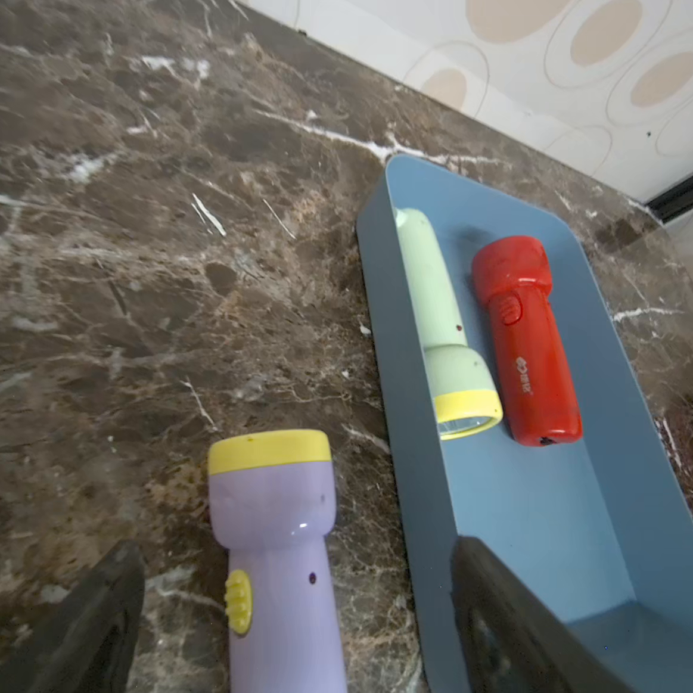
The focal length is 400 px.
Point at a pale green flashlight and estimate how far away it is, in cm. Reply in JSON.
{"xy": [465, 398], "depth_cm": 17.8}
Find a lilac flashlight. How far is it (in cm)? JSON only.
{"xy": [271, 471], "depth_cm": 12.9}
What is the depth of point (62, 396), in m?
0.150
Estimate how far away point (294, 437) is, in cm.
13.5
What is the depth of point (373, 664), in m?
0.163
